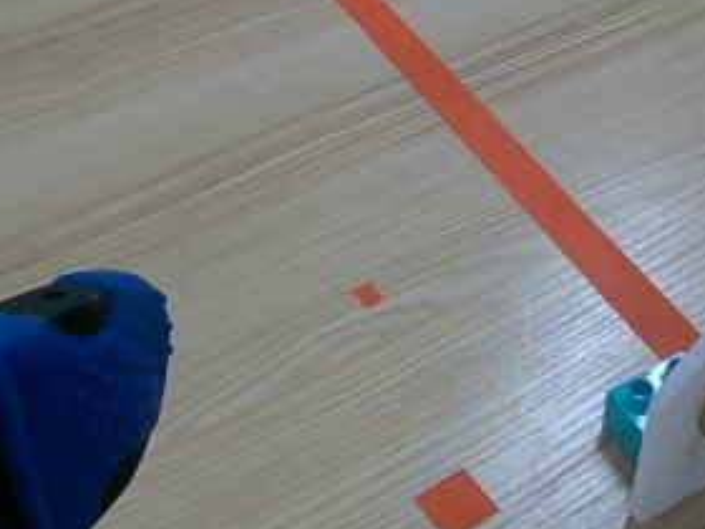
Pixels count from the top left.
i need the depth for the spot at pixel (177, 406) 335 millimetres.
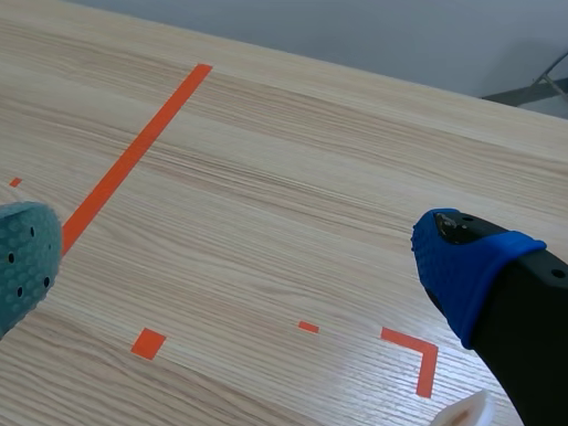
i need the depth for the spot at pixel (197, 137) 440 millimetres.
